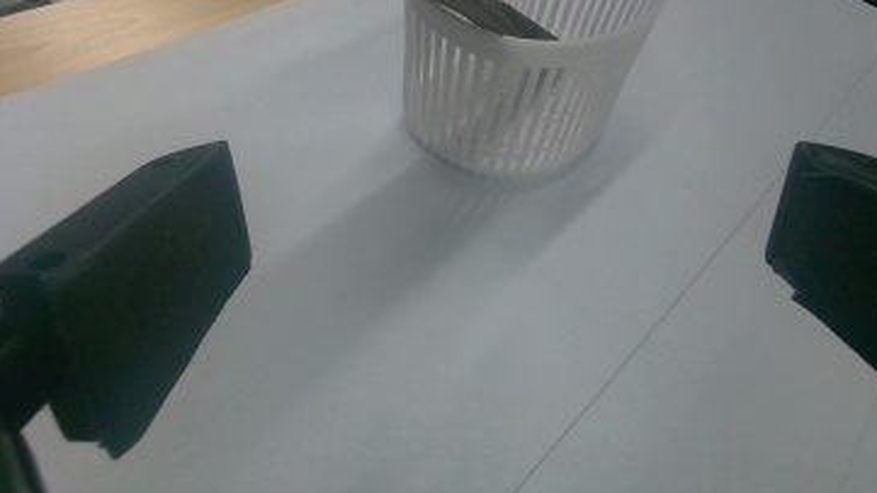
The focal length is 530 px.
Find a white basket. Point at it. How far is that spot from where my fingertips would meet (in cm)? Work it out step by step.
Where the fingertips would meet: at (497, 186), depth ~ 10.8 cm
White basket: at (506, 98), depth ~ 22.6 cm
Ahead = object depth - fingertip depth = 22.6 - 10.8 = 11.8 cm
Right of the fingertips ~ 0.9 cm
Down from the fingertips ~ -4.3 cm
Straight-line distance = sqrt(ahead**2 + right**2 + down**2) = sqrt(11.8**2 + 0.9**2 + (-4.3)**2) = 12.6 cm
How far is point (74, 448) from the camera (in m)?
0.178
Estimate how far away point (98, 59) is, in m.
0.315
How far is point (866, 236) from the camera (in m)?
0.069
